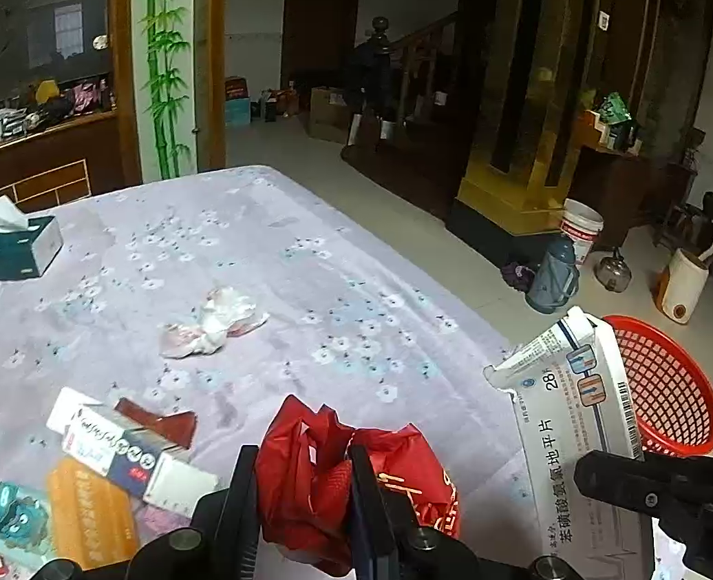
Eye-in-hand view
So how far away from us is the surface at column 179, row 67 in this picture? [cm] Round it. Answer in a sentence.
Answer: The range from the camera to the surface at column 179, row 67 is 106 centimeters.
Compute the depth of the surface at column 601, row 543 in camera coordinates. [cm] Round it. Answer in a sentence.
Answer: From the lens, the surface at column 601, row 543 is about 13 centimeters away.
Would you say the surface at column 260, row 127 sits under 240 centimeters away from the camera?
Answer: nope
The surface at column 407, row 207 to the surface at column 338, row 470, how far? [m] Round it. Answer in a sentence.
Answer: The vector from the surface at column 407, row 207 to the surface at column 338, row 470 has a length of 2.68 meters.
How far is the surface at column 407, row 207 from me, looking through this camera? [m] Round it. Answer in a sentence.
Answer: In this image, the depth of the surface at column 407, row 207 is roughly 2.70 meters.
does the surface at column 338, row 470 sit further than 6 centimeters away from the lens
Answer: yep
